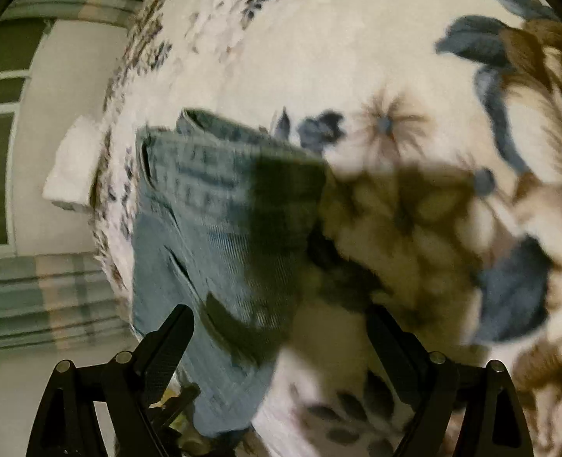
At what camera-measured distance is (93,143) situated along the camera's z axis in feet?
2.02

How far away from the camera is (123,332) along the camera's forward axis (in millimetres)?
1284

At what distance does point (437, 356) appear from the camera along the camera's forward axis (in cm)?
6.1

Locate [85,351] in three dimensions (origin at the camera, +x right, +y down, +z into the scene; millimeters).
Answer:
(-1323, 816, 1042)

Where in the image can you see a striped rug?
(40, 301)

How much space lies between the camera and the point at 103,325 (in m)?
1.17

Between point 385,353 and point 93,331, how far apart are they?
1762 mm

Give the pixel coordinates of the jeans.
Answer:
[211, 227]

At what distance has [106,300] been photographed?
120.2 centimetres

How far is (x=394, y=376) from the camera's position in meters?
0.07

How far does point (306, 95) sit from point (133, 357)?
13.8 centimetres

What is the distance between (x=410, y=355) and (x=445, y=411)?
0.091ft

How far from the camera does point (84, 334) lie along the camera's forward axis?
3.462 feet

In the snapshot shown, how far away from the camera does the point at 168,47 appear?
222 millimetres

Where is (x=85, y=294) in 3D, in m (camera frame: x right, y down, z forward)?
(-1.232, 0.401, 1.087)

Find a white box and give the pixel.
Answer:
[71,172]

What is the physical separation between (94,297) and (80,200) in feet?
2.96
